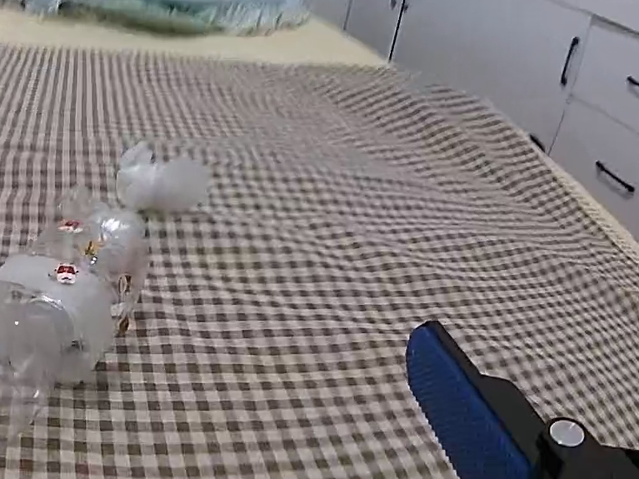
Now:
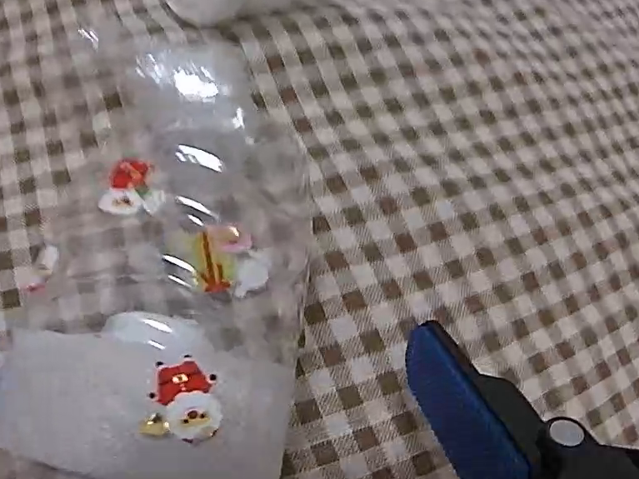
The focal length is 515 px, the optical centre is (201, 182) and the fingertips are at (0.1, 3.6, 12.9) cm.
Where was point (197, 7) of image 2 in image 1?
[130, 198]
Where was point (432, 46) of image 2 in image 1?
[256, 241]
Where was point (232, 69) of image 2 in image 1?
[139, 227]
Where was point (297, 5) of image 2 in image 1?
[186, 211]
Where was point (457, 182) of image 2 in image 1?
[244, 302]
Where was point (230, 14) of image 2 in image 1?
[146, 206]
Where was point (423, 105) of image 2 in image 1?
[239, 268]
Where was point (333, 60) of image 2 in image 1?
[195, 239]
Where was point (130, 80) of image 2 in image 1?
[87, 222]
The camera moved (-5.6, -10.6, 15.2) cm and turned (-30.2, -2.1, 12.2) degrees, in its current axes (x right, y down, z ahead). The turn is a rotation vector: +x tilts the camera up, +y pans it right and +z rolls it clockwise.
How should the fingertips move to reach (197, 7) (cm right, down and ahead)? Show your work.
Same point in image 1: (130, 198)
Lens distortion: too large to triangulate
Depth ≈ 18.9 cm
Right of the camera ≈ -0.1 cm
Down from the camera ≈ -6.7 cm
Offset = (right, down, depth) - fingertips = (-0.1, -6.7, 18.9) - (0.1, 3.6, 12.9) = (-0.2, -10.3, 6.0) cm
Would the fingertips close on that exact spot? no
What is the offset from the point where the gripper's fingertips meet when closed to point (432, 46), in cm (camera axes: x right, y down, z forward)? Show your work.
Same point in image 1: (256, 241)
Lens distortion: too large to triangulate
Depth ≈ 20.5 cm
Right of the camera ≈ 10.2 cm
Down from the camera ≈ -6.0 cm
Offset = (right, down, depth) - fingertips = (10.2, -6.0, 20.5) - (0.1, 3.6, 12.9) = (10.1, -9.6, 7.6) cm
Would the fingertips close on that exact spot? no
